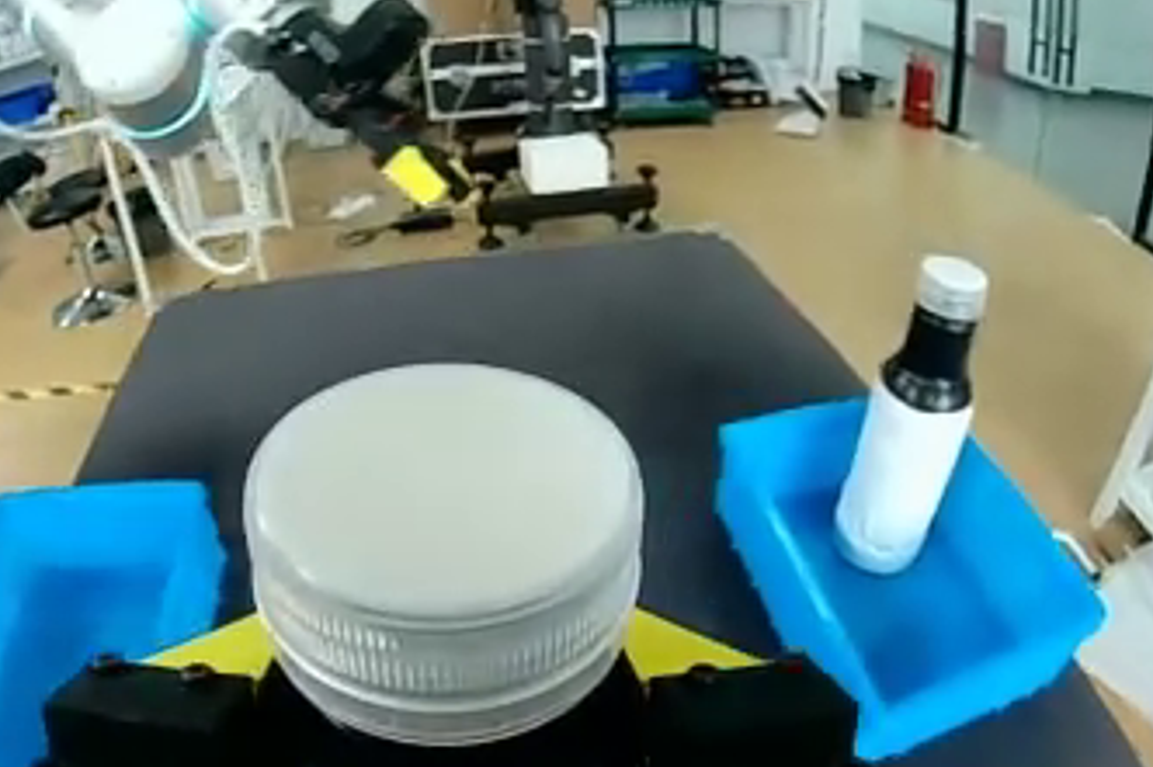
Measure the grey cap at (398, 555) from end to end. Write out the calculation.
Real size ≈ 4.1 cm
Edge pixels: (251, 555), (637, 555)
Apparent size = 637 − 251 = 386 px
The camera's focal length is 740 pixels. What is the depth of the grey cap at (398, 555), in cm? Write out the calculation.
Distance = focal length × real size / apparent size = 740 × 4.1 / 386 = 7.9 cm
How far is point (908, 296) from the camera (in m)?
2.17
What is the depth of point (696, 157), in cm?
336.0
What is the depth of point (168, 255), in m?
2.80
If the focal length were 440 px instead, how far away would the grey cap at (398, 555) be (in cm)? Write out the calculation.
Distance = focal length × real size / apparent size = 440 × 4.1 / 386 = 4.7 cm
